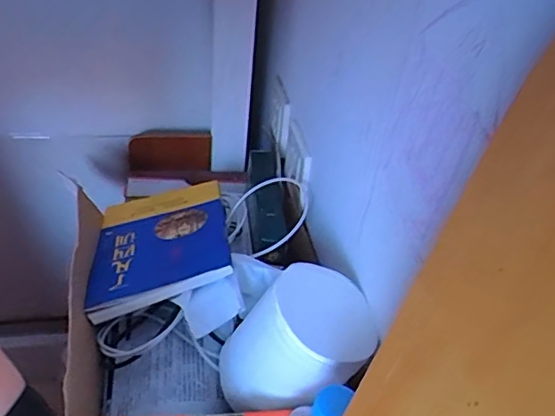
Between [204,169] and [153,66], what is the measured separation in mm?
166

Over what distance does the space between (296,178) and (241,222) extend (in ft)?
0.283

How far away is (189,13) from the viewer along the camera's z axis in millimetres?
703

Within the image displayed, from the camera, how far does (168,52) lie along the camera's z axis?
2.386 feet

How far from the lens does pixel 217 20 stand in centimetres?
70.5

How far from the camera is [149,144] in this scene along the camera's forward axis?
79.3 centimetres

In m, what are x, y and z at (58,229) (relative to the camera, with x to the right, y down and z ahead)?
(-0.317, 0.032, 0.796)

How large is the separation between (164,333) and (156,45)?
39.5 centimetres

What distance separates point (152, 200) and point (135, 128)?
144 mm

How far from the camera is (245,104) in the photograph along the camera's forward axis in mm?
785

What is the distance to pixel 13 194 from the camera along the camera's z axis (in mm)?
785

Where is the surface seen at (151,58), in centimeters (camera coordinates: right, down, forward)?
(-16.9, -20.0, 73.4)

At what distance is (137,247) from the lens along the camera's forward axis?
590 mm

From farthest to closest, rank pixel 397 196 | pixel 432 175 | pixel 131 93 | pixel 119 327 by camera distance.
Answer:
1. pixel 131 93
2. pixel 119 327
3. pixel 397 196
4. pixel 432 175

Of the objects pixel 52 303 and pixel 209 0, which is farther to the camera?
pixel 52 303

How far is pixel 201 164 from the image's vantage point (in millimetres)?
814

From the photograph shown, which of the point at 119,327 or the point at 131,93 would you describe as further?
the point at 131,93

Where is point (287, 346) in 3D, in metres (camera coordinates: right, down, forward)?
(0.008, 0.106, 0.419)

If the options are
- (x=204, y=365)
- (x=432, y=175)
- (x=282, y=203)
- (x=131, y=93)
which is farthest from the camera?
(x=131, y=93)

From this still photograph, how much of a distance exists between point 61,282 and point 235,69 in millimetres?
393

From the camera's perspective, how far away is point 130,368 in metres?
0.507

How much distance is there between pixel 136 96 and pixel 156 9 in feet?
0.404

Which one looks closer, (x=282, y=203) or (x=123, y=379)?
(x=123, y=379)
